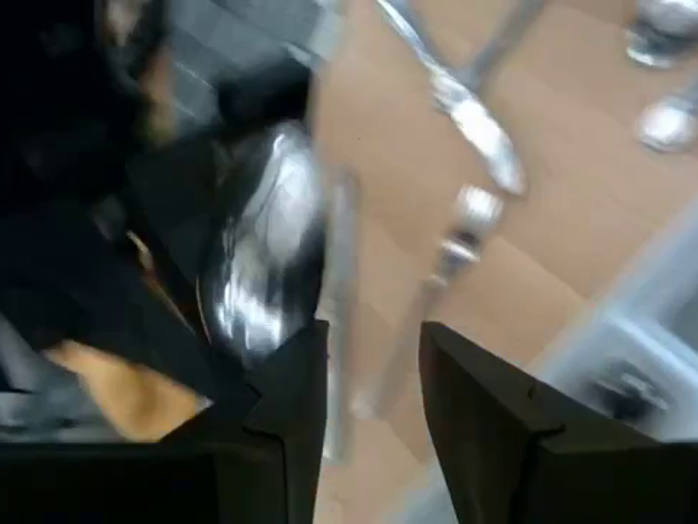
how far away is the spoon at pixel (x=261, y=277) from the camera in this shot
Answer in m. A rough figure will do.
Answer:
0.13 m
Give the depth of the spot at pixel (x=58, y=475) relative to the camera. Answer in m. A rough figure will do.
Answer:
0.03 m
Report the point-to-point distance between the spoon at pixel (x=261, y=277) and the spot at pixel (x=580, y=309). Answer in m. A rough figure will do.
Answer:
0.21 m
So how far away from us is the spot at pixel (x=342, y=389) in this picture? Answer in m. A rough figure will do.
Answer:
0.33 m
